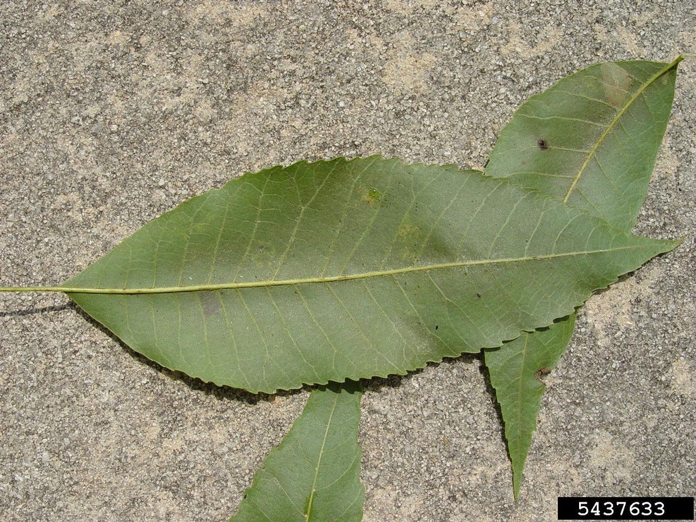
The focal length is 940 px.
What distance is there between the narrow green leaflet near (348, 273) and the surface at (555, 99)? In millimeters, please. Just the number.
64

Not the pixel distance, the real one: how far is the surface at (394, 116) from the surface at (95, 334)? In millimeters, please. Just the number.
90

Estimate the camera's range to the narrow green leaflet near (348, 273). In millimeters, please. Just the number.
209

What's the camera depth reading for the surface at (555, 99)? In millimeters, please. Just the number.
221

What's the range from the camera to the surface at (394, 116)? In millimeters, please. Just the number.
231

